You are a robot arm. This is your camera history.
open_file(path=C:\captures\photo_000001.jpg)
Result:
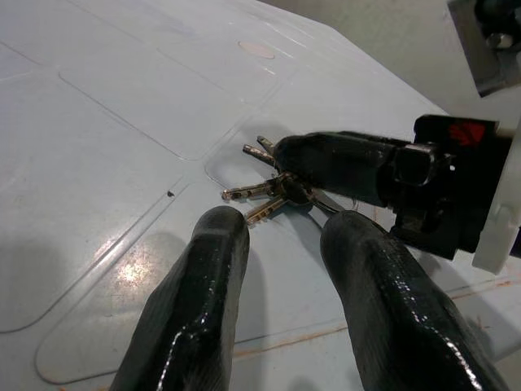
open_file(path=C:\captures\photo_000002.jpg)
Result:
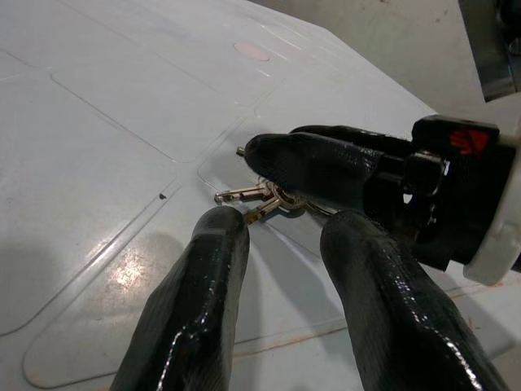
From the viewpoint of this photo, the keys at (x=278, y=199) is 17.8 centimeters away.
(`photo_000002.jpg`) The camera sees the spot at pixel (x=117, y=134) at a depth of 17.6 centimeters.
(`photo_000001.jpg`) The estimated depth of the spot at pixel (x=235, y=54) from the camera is 36.8 centimeters.
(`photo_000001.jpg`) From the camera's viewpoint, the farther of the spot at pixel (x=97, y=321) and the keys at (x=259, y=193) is the keys at (x=259, y=193).
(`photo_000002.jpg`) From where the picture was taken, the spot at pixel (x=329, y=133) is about 17.4 centimeters away.
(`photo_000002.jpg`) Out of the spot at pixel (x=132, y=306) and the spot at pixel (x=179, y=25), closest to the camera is the spot at pixel (x=132, y=306).
